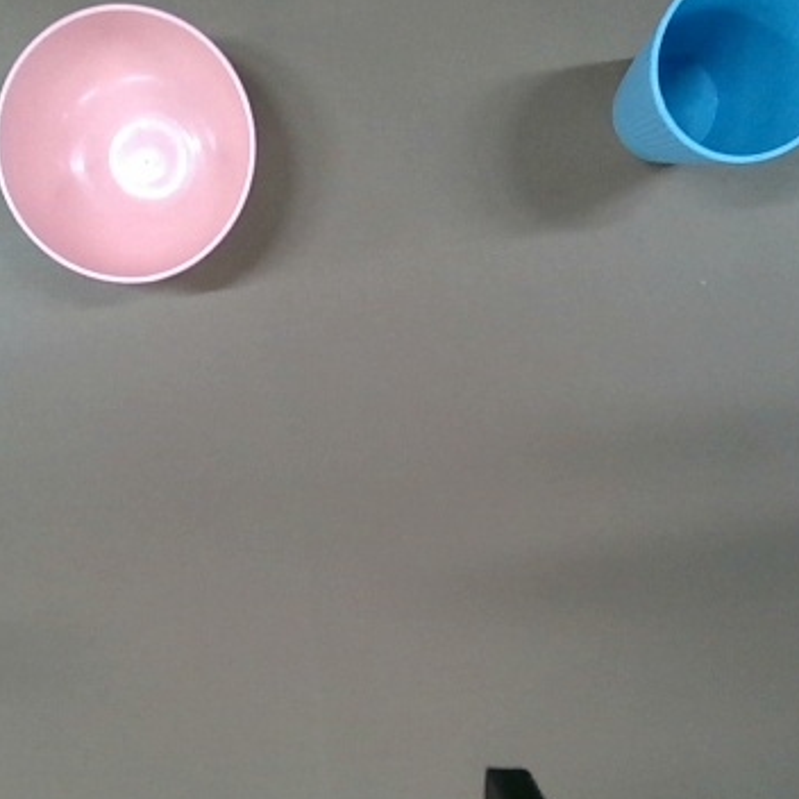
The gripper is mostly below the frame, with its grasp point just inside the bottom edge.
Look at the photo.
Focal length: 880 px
Input: tcp to the blue cup at (743, 71) along the approach axis, how far
A rough figure will do.
Output: About 0.30 m.
Input: The blue cup at (743, 71) sits on which side of the fingers, left or right?
Output: Right, as far as I can tell.
Input: how far left right up down to get on the pink bowl at (121, 121)
A rough figure will do.
Output: 0.08 m to the left and 0.21 m up should do it.
Input: Let me know the depth of the pink bowl at (121, 121). A rough figure will do.
Output: Roughly 0.48 m.
